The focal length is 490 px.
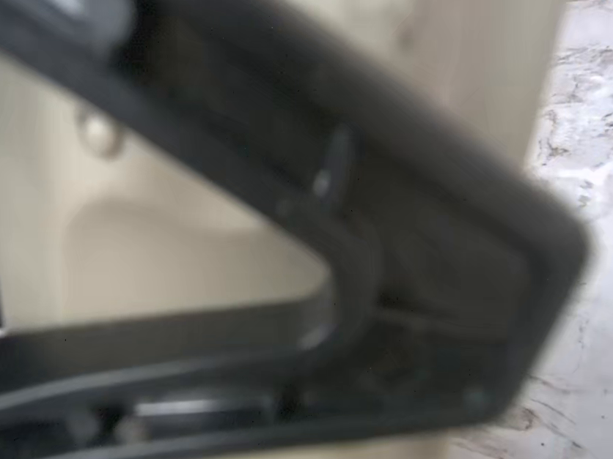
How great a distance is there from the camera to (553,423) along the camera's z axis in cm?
26.6

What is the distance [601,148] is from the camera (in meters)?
0.39

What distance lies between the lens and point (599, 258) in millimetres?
332

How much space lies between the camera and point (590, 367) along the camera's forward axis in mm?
286

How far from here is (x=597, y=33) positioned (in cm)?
48.0
